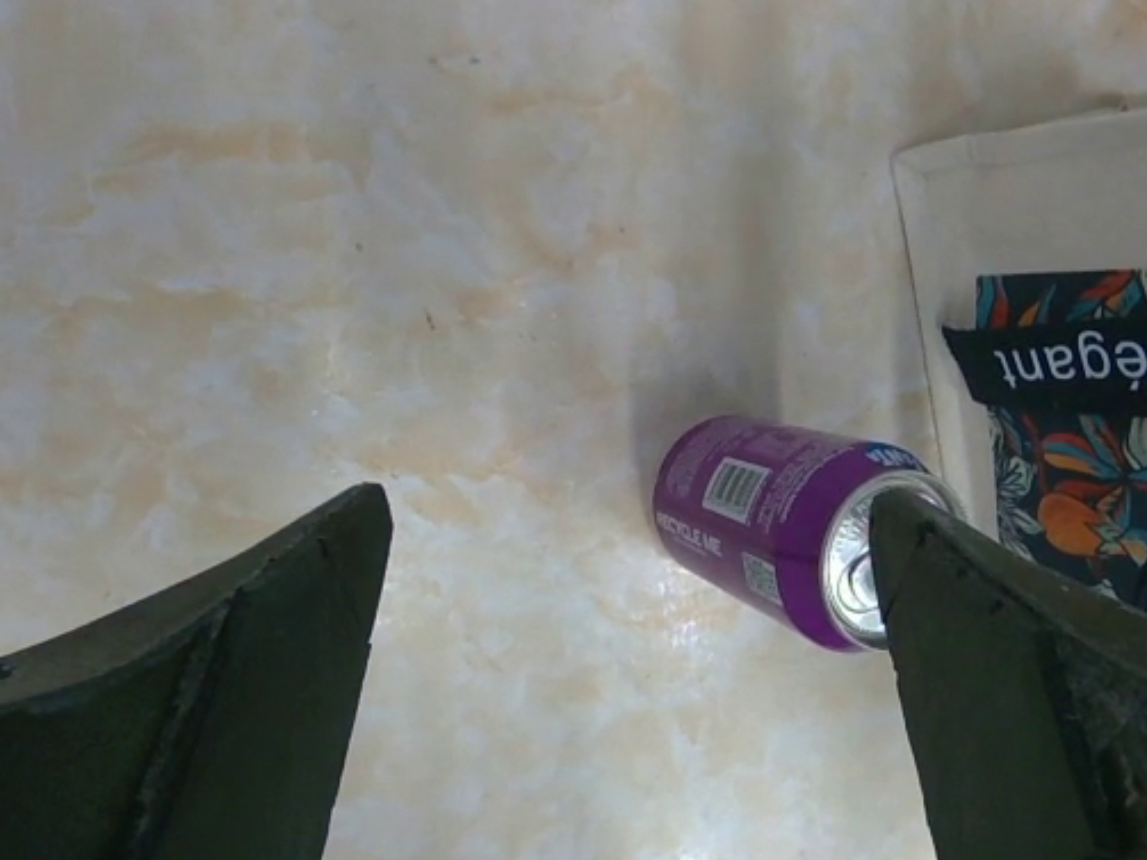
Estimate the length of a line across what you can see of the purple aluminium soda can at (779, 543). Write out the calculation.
Actual size ≈ 6.1 cm
Edges: (745, 603), (840, 439)
Size in pixels = √((840 - 745)² + (603 - 439)²) = 190 px
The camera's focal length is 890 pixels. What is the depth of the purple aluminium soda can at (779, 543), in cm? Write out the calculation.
Depth = focal length × actual size / size in pixels = 890 × 6.1 / 190 = 28.6 cm
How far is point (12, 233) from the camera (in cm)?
26.2
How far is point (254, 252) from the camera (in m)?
0.29
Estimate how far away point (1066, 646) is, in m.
0.08
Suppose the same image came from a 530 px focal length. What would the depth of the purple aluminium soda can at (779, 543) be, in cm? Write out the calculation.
Depth = focal length × actual size / size in pixels = 530 × 6.1 / 190 = 17.0 cm
